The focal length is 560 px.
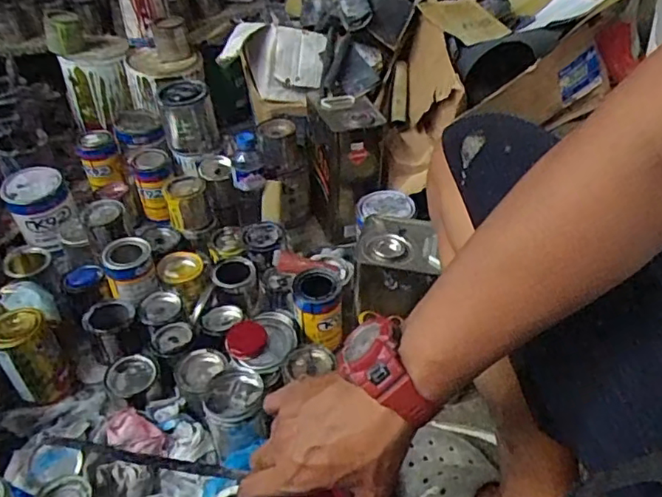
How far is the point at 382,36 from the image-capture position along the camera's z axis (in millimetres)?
1055

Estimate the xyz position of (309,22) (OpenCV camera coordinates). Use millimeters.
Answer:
(-39, -424, 1054)

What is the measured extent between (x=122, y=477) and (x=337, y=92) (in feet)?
2.32

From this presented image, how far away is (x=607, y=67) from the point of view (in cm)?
94.3

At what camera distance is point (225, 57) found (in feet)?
3.54

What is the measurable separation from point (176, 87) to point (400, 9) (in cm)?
44.7

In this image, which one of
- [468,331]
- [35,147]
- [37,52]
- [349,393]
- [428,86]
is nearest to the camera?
[468,331]

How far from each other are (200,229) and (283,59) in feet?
1.15

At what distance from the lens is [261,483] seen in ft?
1.41

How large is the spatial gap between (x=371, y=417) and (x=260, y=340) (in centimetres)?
44.8

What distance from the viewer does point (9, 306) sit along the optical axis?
0.89 meters

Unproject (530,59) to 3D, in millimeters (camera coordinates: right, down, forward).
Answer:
(326, -309, 906)

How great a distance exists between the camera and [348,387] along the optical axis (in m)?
0.40

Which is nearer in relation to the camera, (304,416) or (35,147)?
(304,416)

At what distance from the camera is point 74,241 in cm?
99.0

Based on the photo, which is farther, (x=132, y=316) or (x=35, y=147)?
(x=35, y=147)

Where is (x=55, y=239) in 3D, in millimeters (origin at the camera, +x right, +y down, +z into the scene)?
(-500, -17, 1036)

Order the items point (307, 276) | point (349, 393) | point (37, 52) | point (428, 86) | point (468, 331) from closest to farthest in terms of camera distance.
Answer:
point (468, 331) → point (349, 393) → point (307, 276) → point (428, 86) → point (37, 52)

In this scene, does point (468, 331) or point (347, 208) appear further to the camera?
point (347, 208)

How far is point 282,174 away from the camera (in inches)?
41.40

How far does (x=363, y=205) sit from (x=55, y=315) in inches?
20.62

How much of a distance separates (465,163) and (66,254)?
81.5 cm

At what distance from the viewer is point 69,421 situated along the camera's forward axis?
0.78 m
